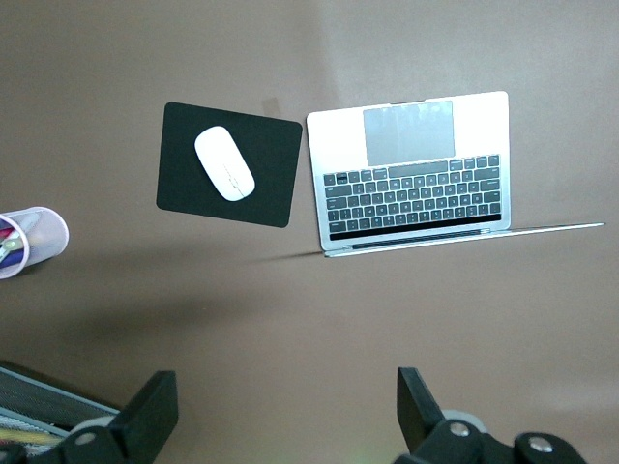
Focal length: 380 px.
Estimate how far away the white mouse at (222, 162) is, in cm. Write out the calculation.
Actual size ~ 11.2 cm
Endpoints: (206, 129), (241, 198)
Size in pixels = sqrt((241 - 206)**2 + (198 - 129)**2) = 77 px
Distance from the camera = focal length * actual size / size in pixels = 380 * 11.2 / 77 = 55.3 cm
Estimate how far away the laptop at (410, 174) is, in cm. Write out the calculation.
Actual size ~ 30.0 cm
Endpoints: (314, 185), (508, 163)
Size in pixels = sqrt((508 - 314)**2 + (185 - 163)**2) = 195 px
Distance from the camera = focal length * actual size / size in pixels = 380 * 30.0 / 195 = 58.5 cm
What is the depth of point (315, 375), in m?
0.64
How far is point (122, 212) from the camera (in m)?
0.58
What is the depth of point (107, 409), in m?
0.60
